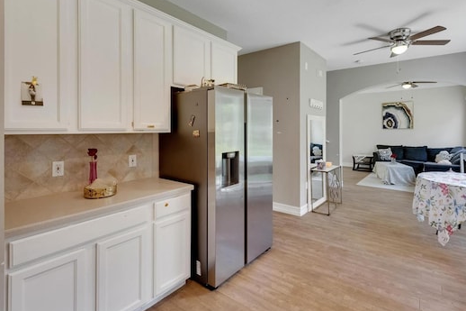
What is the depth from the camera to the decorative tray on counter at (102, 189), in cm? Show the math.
Edges: (83, 189), (117, 187)
Real size across the line of sight: about 24.7 cm
Apparent size = sqrt((117 - 83)^2 + (189 - 187)^2) = 34 px
Focal length: about 240 px
Distance from the camera = focal length * real size / apparent size = 240 * 24.7 / 34 = 174.4 cm
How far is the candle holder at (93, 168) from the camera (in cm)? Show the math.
Edges: (92, 148), (92, 183)
Real size across the line of sight: about 28.4 cm
Apparent size = 183 - 148 = 35 px
Distance from the camera = focal length * real size / apparent size = 240 * 28.4 / 35 = 194.7 cm
